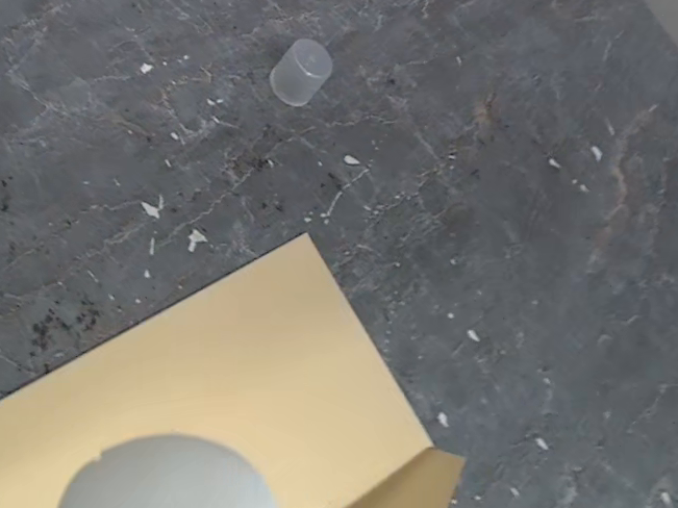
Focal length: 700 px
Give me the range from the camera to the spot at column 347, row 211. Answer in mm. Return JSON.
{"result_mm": 378}
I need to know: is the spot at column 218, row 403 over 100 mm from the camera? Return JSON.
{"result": true}
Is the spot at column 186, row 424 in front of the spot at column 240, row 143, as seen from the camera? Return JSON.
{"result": true}
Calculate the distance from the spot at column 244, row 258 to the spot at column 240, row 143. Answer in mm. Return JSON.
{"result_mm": 61}
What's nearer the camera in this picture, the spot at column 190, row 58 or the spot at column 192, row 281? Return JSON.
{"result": "spot at column 192, row 281"}
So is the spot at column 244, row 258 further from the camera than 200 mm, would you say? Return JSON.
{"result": true}
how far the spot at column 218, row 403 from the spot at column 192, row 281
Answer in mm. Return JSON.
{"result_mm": 51}
